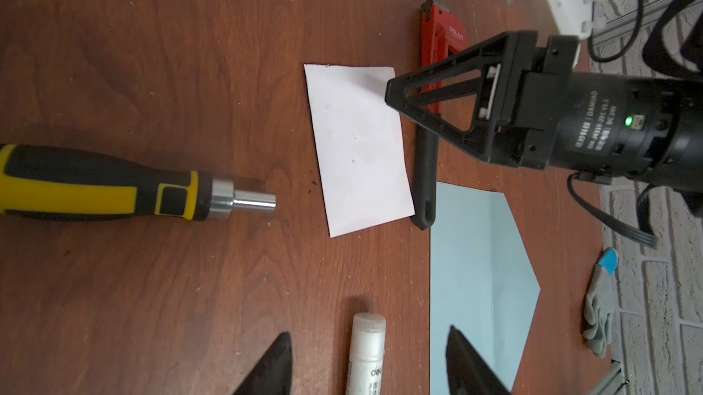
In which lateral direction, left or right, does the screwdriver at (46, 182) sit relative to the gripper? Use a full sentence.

The screwdriver at (46, 182) is positioned to the gripper's left.

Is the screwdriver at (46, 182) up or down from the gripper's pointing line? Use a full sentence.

In the tool frame, the vertical direction toward the screwdriver at (46, 182) is up.

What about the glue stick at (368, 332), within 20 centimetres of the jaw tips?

Yes.

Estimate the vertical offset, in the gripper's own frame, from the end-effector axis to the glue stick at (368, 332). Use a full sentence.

The up/down offset of the glue stick at (368, 332) from the tool axis, in the gripper's frame, is 91 millimetres down.

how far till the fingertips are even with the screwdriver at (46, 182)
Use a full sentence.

To be level with the screwdriver at (46, 182), the gripper must still advance 39 millimetres.

